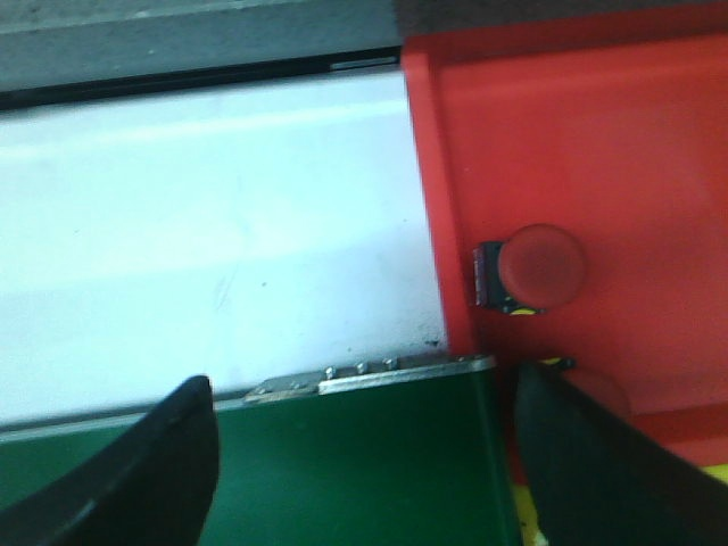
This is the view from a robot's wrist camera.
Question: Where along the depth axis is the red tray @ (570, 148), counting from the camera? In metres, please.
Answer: It's 0.325 m away.

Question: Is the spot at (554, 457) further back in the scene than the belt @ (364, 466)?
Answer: Nope.

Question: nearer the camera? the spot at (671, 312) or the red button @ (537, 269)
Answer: That would be the red button @ (537, 269).

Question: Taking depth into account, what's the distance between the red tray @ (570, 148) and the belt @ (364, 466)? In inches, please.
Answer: They're about 8.3 in apart.

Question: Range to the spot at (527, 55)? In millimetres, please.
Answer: Estimated at 326 mm.

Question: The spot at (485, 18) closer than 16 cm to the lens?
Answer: Nope.

